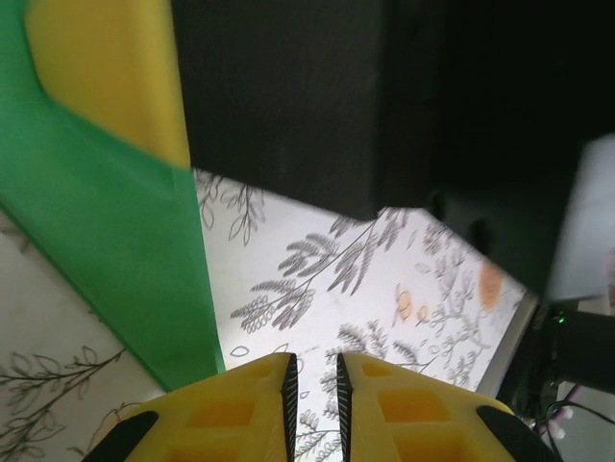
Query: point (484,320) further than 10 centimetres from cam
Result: Yes.
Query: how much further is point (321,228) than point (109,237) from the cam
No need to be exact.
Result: 5 centimetres.
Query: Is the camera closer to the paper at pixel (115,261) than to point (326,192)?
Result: No.
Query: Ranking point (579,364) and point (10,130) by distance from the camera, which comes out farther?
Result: Point (579,364).
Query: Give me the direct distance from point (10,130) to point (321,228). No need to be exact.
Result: 9 centimetres.
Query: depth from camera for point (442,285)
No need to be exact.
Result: 20 centimetres.
